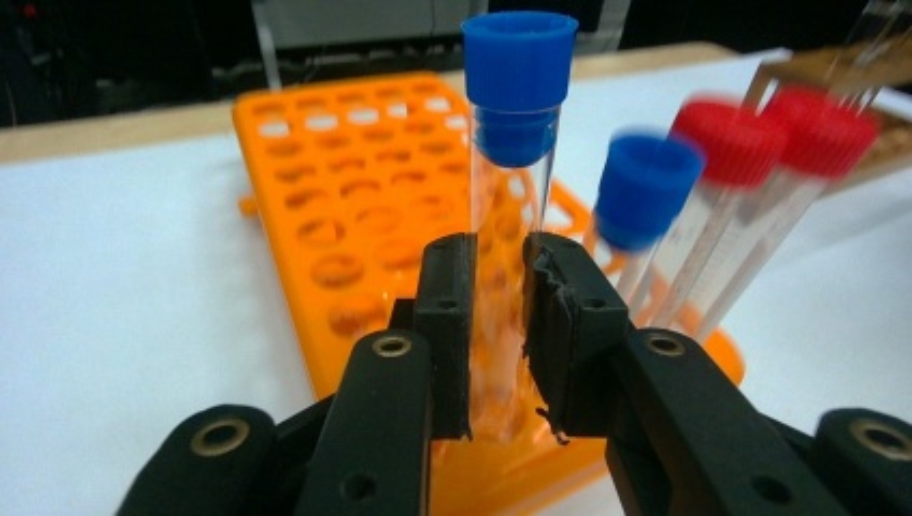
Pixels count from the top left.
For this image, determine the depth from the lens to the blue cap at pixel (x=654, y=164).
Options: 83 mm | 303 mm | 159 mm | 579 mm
83 mm
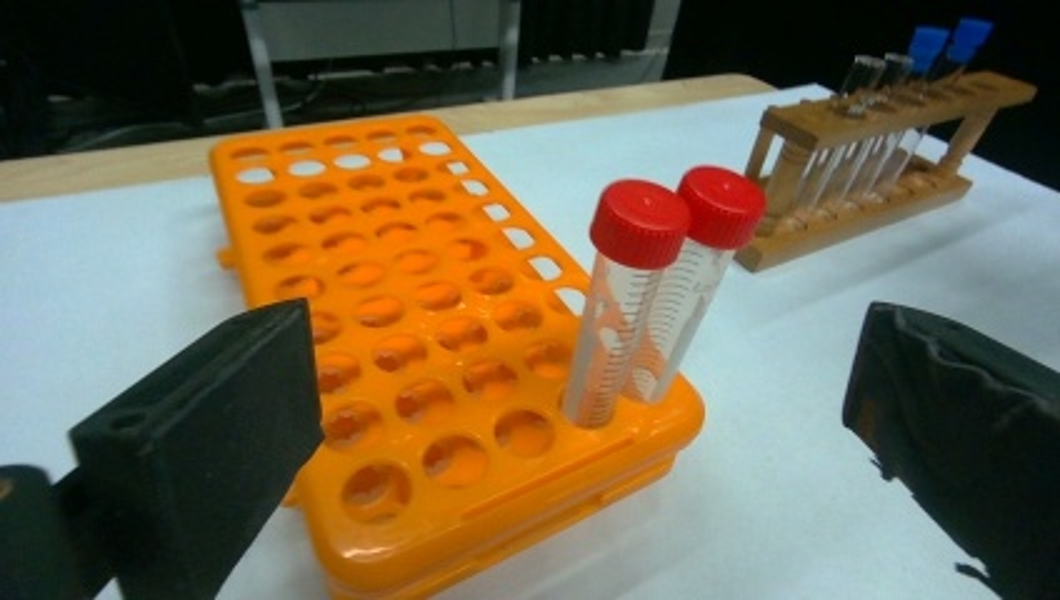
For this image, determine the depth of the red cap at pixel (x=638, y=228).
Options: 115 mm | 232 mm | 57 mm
115 mm
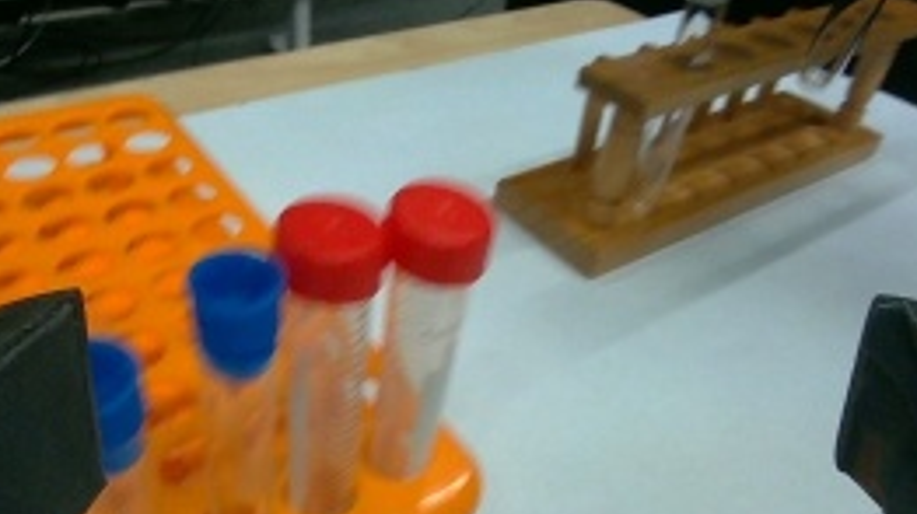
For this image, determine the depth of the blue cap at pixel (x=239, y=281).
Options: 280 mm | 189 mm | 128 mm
128 mm
